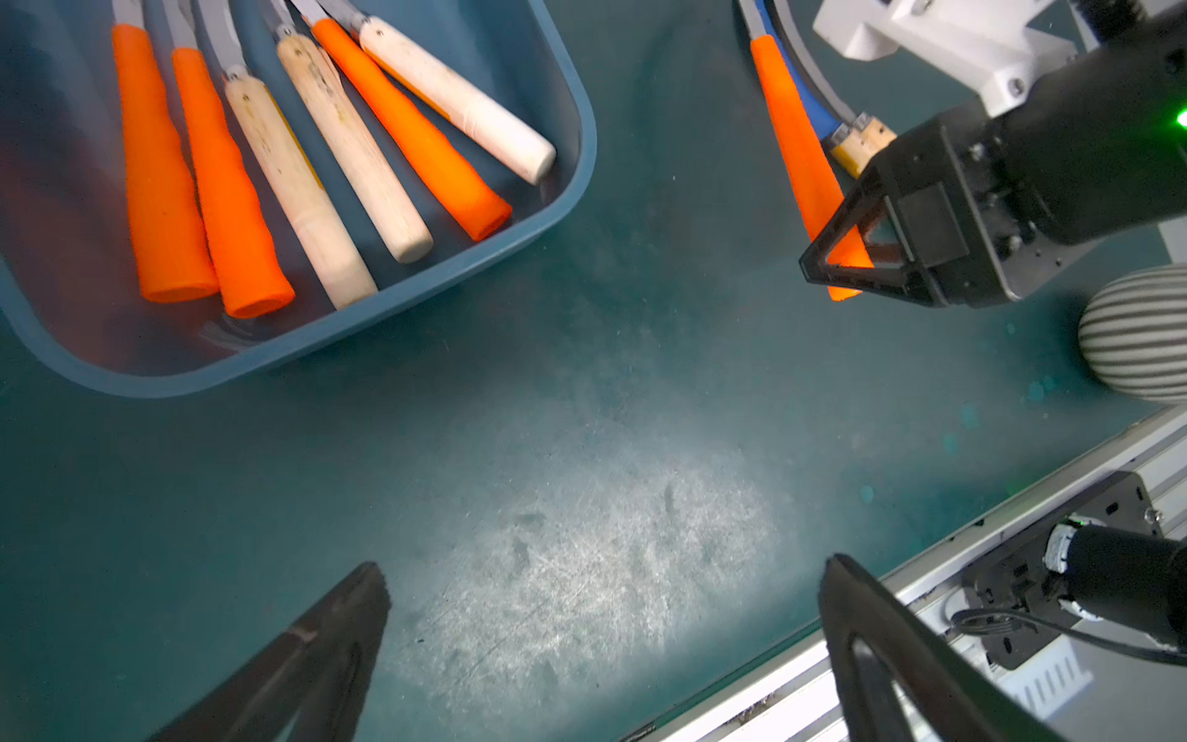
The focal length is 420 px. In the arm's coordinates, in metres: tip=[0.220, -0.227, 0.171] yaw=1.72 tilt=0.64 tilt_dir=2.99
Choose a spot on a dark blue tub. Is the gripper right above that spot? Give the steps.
Dark blue tub: pixel (125, 346)
Where the gripper would land: (532, 489)
Error right in the picture ≈ -0.179 m
Error up in the picture ≈ 0.070 m
Picture right, in the arm's axes = (cos(yaw), sin(yaw)) = (cos(1.72), sin(1.72)) = (-0.149, 0.989)
Picture up, in the arm's axes = (-sin(yaw), cos(yaw)) = (-0.989, -0.149)
Move = error right * picture right + error up * picture up = -0.179 * (-0.149, 0.989) + 0.070 * (-0.989, -0.149) = (-0.043, -0.187) m
New position = tip + move = (0.220, -0.227) + (-0.043, -0.187) = (0.177, -0.414) m
Length of the move = sqrt((-0.043)^2 + (-0.187)^2) = 0.192 m
Lined up (within 0.02 m)? 0.192 >= 0.02, so no
